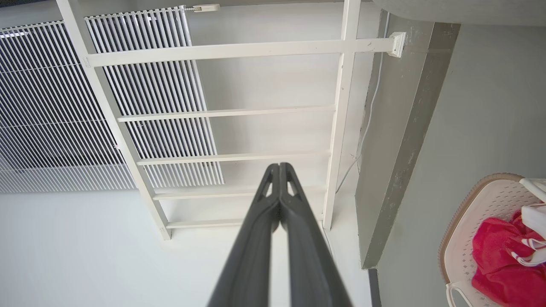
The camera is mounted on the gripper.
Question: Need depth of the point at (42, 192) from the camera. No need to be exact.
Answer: Approximately 119 centimeters

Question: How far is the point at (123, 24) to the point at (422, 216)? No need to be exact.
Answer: Approximately 121 centimeters

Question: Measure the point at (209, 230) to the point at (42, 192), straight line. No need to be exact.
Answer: Approximately 107 centimeters

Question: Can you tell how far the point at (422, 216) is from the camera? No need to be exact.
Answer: Approximately 70 centimeters

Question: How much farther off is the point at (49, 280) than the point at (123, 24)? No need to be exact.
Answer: Approximately 36 centimeters

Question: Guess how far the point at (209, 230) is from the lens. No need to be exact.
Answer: Approximately 112 centimeters

